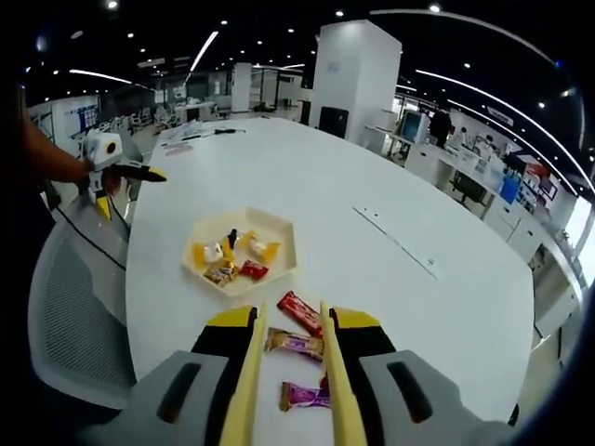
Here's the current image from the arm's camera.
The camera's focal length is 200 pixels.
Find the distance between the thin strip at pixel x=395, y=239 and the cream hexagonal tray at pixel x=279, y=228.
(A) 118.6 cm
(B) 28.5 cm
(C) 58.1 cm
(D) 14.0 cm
B
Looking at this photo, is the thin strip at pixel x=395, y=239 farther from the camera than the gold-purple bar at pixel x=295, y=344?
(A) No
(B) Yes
B
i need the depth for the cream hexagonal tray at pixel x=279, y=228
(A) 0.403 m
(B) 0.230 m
A
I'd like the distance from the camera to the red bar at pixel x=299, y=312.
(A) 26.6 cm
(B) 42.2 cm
A
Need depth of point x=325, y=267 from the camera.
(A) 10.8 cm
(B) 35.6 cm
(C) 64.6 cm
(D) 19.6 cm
B
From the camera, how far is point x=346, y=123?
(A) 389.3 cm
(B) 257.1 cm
B
